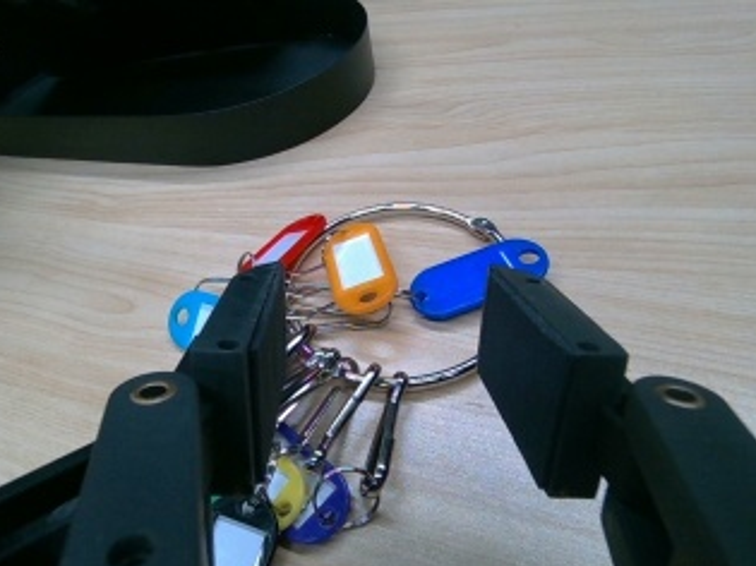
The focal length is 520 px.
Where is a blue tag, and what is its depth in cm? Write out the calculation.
Location: (450, 284)
Opposite edges: (414, 302), (545, 253)
Apparent size = √((545 − 414)² + (302 − 253)²) = 140 px
Physical size ≈ 4.8 cm
Distance from the camera = focal length × physical size / apparent size = 520 × 4.8 / 140 = 17.8 cm
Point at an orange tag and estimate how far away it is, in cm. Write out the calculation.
Location: (358, 265)
Opposite edges: (330, 278), (389, 259)
Apparent size = √((389 − 330)² + (278 − 259)²) = 62 px
Physical size ≈ 2.1 cm
Distance from the camera = focal length × physical size / apparent size = 520 × 2.1 / 62 = 17.6 cm
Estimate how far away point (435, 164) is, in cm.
23.8
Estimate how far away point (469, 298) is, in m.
0.171
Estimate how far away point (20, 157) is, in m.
0.322
